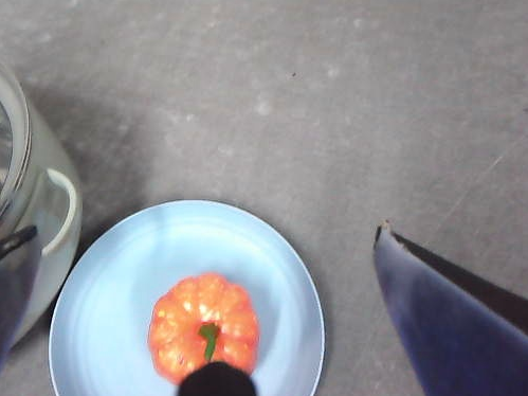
(1) How far is the fingertip position from the plate at pixel [101, 319] (meters)? A rough figure will do.
Solution: 0.28
